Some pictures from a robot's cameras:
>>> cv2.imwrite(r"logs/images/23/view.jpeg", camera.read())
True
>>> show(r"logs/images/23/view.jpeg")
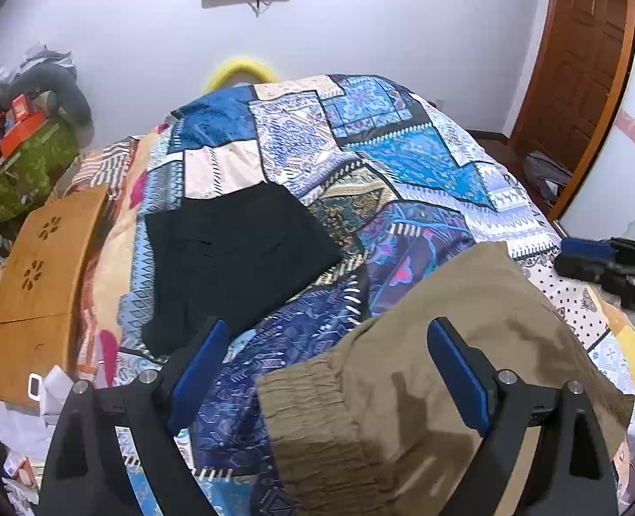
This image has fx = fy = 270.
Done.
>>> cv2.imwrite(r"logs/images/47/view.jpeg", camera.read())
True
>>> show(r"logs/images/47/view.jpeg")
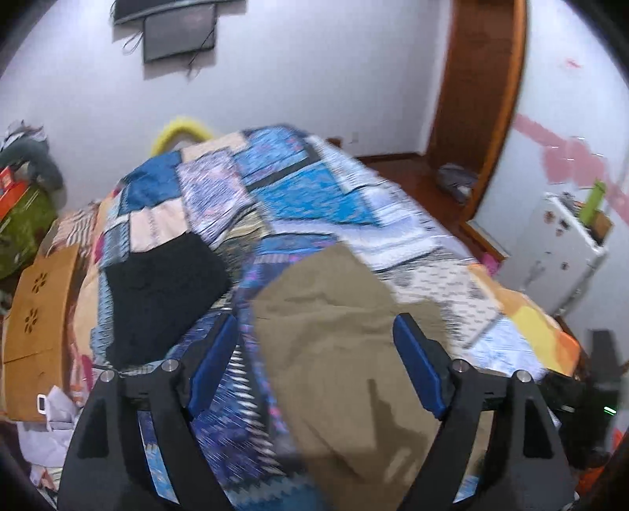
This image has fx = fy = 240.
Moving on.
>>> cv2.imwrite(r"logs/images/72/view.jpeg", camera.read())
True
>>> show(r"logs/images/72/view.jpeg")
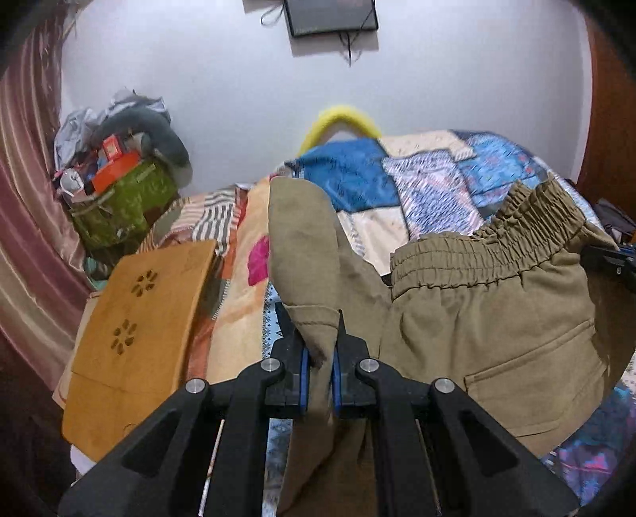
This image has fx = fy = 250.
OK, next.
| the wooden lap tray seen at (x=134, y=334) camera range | 333 mm |
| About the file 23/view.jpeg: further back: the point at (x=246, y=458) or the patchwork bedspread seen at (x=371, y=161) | the patchwork bedspread seen at (x=371, y=161) |
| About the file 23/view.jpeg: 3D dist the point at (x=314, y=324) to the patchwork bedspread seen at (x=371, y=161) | 284 mm |
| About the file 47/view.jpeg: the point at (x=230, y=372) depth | 215 mm |
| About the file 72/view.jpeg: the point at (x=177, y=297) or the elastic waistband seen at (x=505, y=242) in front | the elastic waistband seen at (x=505, y=242) |
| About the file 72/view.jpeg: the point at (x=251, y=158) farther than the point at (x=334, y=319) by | 1121 mm |
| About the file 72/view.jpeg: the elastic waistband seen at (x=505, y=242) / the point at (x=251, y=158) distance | 1298 mm |
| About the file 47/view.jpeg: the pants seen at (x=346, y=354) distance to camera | 218 mm |
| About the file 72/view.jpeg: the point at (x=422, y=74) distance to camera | 907 mm |
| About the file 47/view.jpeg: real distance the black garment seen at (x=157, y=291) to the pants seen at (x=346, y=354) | 355 mm |
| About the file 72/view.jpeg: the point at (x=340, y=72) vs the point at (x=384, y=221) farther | the point at (x=340, y=72) |
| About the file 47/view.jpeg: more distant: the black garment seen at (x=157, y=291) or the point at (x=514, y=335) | the black garment seen at (x=157, y=291) |
